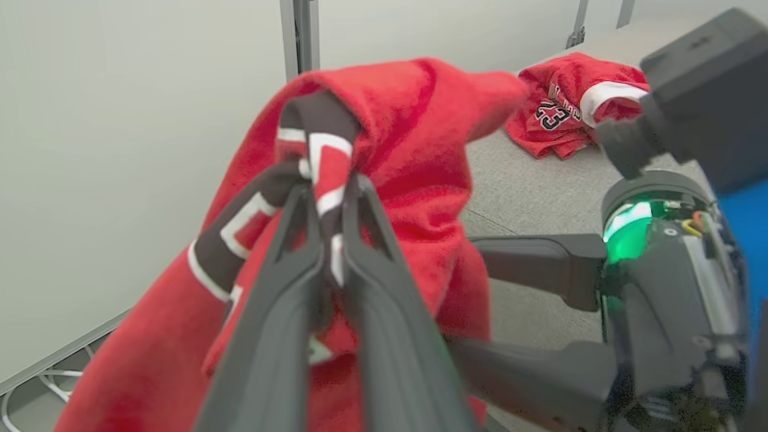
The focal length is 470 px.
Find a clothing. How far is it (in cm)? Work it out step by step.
Location: (588, 90)
Opposite edges: (549, 60), (592, 130)
Apparent span = √((592 − 549)² + (130 − 60)²) = 82 px
Physical span ≈ 8.8 cm
Distance from the camera = focal length × physical span ÷ apparent span = 470 × 8.8 ÷ 82 = 50.4 cm
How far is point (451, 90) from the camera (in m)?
0.11
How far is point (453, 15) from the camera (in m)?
1.02
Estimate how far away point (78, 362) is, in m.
0.70
